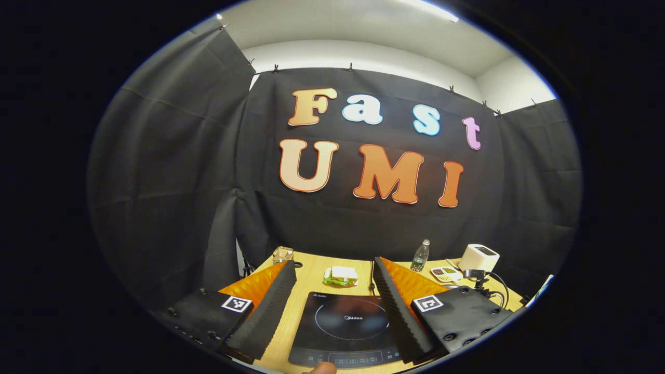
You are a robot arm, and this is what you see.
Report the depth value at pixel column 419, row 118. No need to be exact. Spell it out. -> Eighty-one centimetres.
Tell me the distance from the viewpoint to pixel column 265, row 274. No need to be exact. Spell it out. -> Eleven centimetres.
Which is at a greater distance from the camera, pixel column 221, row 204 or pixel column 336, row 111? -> Pixel column 336, row 111.
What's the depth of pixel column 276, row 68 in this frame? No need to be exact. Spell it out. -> Eighty-seven centimetres.
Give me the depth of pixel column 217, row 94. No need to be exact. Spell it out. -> Sixty centimetres.
